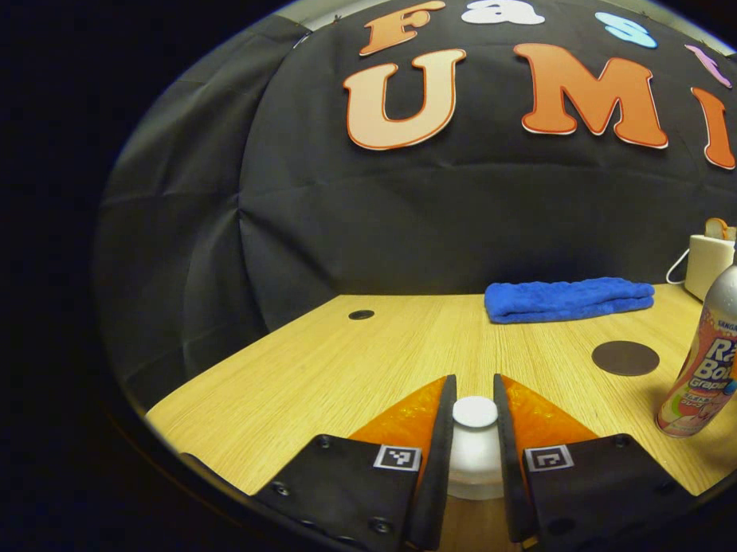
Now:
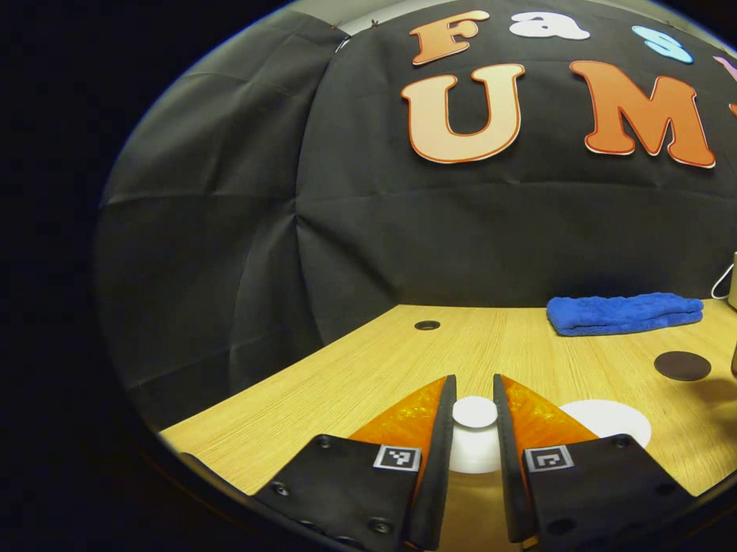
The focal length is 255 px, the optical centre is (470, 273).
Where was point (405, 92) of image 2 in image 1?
[347, 82]
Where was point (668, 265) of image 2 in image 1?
[616, 249]
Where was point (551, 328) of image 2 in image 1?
[485, 316]
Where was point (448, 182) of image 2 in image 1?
[382, 169]
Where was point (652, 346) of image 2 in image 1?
[592, 334]
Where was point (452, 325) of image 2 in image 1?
[386, 314]
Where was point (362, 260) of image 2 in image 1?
[301, 252]
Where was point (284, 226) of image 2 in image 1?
[227, 221]
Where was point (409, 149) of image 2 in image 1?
[346, 138]
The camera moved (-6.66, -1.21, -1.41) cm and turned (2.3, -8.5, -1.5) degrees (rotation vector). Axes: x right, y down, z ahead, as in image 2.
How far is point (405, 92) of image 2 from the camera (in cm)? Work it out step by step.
Match in image 1: (347, 82)
Lens distortion: too large to triangulate
Depth: about 50.7 cm
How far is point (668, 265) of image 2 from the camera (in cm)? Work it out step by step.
Match in image 1: (616, 249)
Lens distortion: too large to triangulate
Depth: about 48.5 cm
